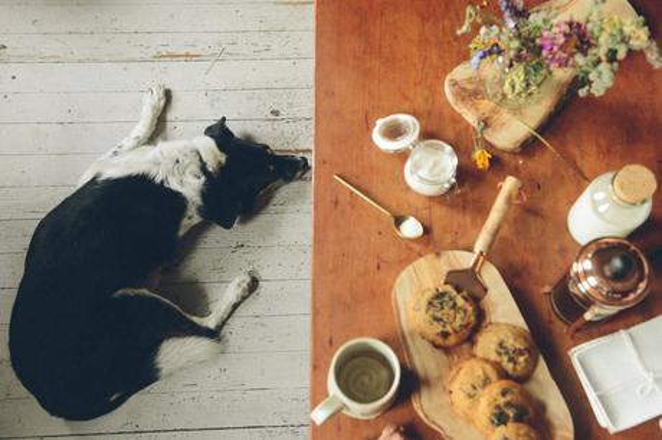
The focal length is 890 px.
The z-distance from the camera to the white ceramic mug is 103.7 cm.
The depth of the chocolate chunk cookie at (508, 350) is 104.3 cm.
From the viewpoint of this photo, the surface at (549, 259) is 112.8 cm away.
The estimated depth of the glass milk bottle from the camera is 102.4 cm.
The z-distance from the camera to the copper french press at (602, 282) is 99.8 cm.
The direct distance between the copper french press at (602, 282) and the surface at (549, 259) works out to 13.5 cm.
